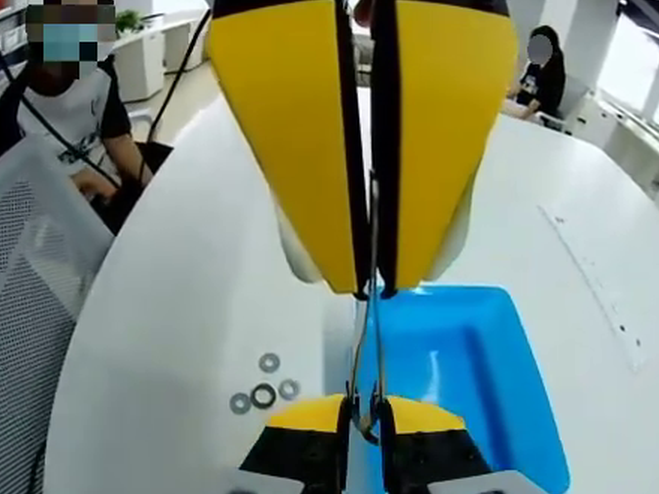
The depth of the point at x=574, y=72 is 258.4 cm.
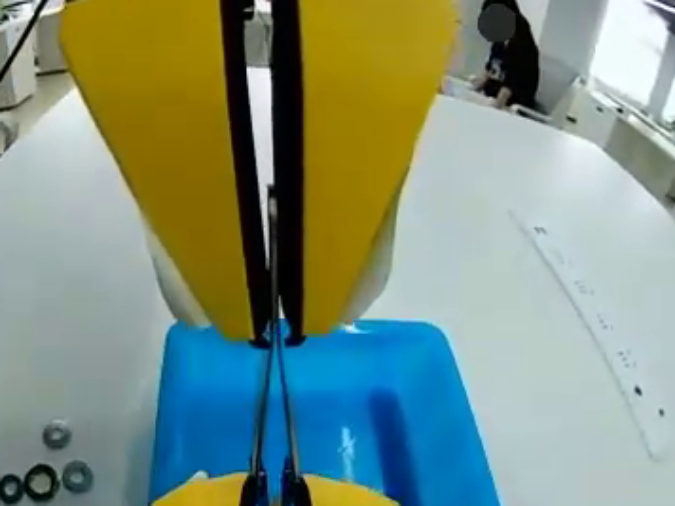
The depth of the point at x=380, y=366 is 18.6 cm.
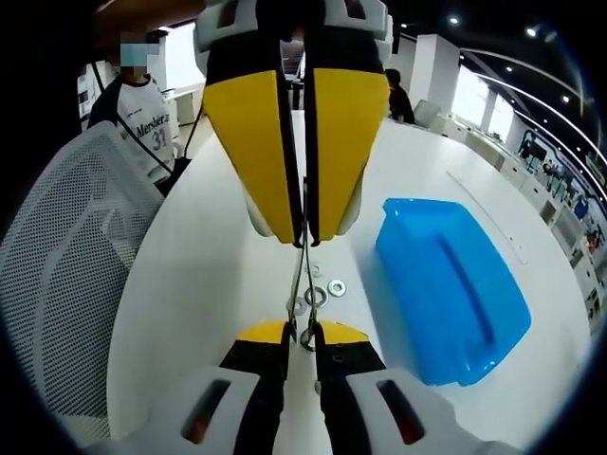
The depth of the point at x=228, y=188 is 25.7 cm.
